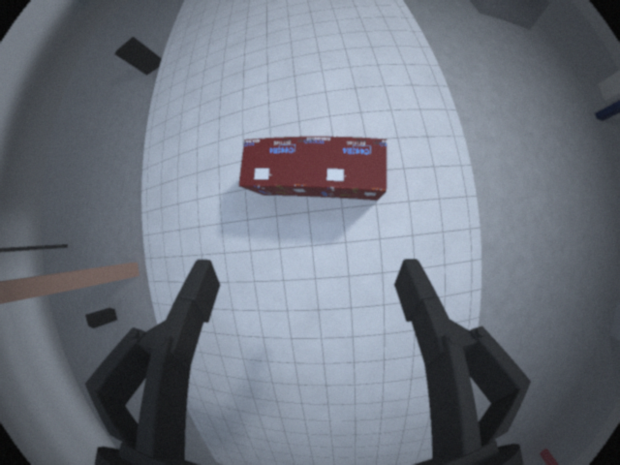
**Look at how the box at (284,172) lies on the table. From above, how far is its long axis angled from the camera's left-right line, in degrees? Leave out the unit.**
4

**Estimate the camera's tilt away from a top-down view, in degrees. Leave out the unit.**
10

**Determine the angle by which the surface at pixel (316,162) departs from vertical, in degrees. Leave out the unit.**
90

